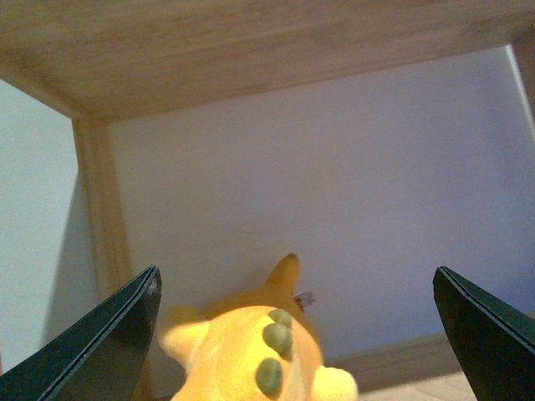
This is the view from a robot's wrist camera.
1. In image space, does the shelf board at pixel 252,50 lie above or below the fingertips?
Above.
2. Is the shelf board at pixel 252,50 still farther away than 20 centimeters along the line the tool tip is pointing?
Yes.
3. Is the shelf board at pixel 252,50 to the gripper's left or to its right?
left
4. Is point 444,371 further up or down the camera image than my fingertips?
Down.
